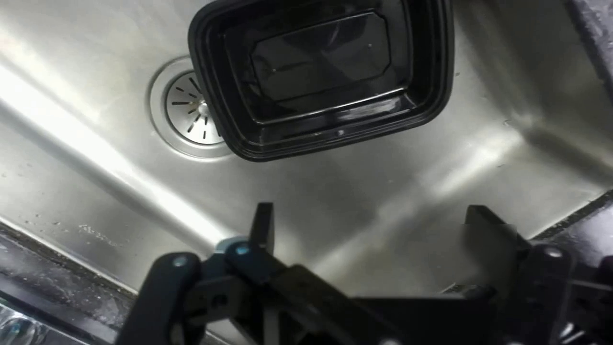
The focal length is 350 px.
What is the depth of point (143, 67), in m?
0.346
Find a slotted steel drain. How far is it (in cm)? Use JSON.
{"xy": [182, 118], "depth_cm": 37.4}
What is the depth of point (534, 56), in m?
0.293
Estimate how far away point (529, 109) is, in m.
0.361
